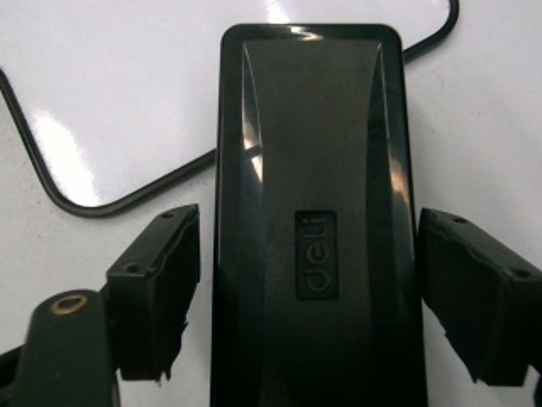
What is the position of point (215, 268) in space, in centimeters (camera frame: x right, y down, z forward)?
(-1.3, 1.5, 8.5)

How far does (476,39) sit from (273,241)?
0.370ft

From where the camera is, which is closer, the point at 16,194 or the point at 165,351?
the point at 165,351

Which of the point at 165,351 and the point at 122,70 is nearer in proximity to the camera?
the point at 165,351

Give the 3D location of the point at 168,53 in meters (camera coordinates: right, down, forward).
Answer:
(-0.037, -0.055, 0.134)

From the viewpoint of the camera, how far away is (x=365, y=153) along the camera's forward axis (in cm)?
9.3

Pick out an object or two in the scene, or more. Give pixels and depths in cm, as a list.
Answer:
- black eraser (310, 212): 8.9 cm

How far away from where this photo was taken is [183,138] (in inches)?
4.93

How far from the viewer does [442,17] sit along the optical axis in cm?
13.4

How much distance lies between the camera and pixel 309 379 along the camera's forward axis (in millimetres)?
81

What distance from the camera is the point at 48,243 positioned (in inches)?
4.75

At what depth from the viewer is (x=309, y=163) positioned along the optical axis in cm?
9.2

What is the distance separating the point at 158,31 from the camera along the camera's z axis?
136mm

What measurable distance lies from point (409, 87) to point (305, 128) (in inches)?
2.30

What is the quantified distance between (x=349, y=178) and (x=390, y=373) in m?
0.045

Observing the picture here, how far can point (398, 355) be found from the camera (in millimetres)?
82

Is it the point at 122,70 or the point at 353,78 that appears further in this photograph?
the point at 122,70

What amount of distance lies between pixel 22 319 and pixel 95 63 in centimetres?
9.1
